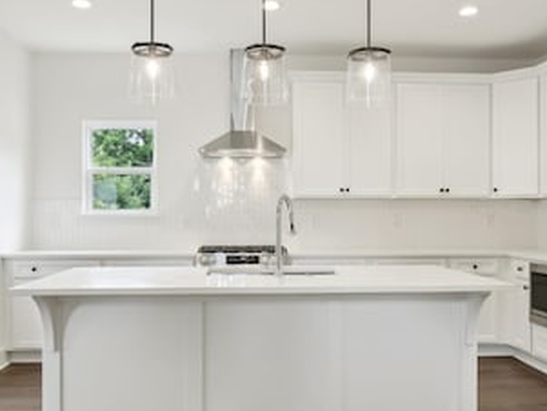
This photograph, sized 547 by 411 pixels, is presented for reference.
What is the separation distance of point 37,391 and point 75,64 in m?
2.93

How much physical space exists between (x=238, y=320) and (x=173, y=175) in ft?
8.66

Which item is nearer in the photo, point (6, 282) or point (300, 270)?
point (300, 270)

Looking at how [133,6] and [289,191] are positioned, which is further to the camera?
[289,191]

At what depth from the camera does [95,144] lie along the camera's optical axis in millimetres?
4957

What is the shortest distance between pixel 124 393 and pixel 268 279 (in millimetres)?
898

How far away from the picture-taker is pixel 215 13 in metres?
3.87

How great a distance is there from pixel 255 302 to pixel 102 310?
0.75 meters

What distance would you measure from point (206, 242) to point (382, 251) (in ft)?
5.41

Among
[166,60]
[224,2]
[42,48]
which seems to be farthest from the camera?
[42,48]

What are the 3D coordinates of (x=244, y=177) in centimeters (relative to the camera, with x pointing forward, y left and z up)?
(496, 28, 27)

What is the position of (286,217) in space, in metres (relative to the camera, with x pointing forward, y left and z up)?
(4.98, -0.11, -0.11)

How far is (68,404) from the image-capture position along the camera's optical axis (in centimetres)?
254

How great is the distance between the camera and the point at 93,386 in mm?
2543

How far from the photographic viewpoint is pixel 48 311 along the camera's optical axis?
7.99 ft

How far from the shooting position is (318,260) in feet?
14.9

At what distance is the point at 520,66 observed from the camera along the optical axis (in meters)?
5.11

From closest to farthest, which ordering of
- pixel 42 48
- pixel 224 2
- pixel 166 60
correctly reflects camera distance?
pixel 166 60, pixel 224 2, pixel 42 48

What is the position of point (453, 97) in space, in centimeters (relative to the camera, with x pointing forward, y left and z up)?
(478, -164, 99)

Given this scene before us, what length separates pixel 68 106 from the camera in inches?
192

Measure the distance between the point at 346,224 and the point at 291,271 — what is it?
2211 millimetres

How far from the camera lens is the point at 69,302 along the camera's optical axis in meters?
2.51

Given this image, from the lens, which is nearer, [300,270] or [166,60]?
[166,60]
